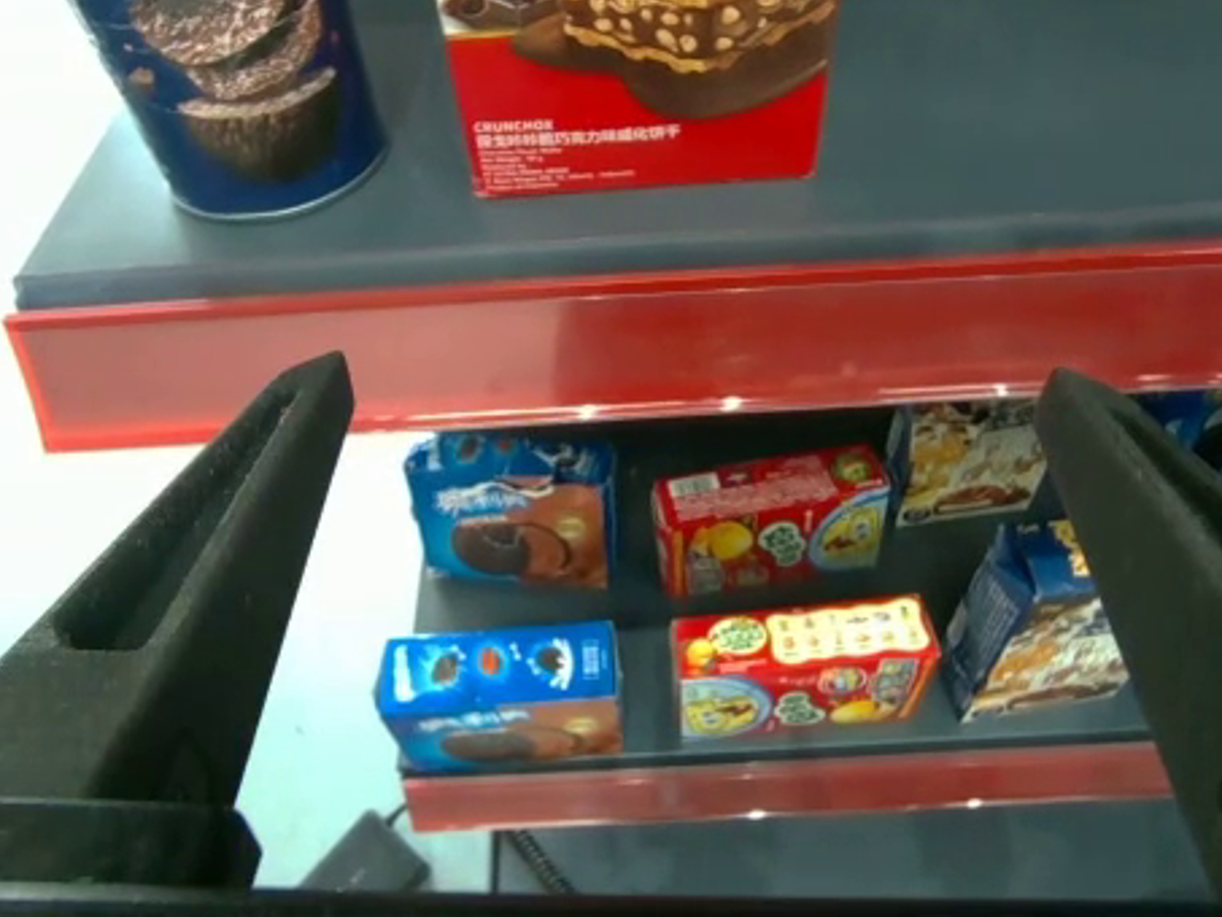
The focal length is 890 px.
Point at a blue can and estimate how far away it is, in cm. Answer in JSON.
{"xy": [219, 68], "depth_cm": 22.1}
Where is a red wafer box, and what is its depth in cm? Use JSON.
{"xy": [635, 57], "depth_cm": 22.1}
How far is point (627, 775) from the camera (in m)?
0.556
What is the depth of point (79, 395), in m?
0.245
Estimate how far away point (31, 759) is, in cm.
7.0
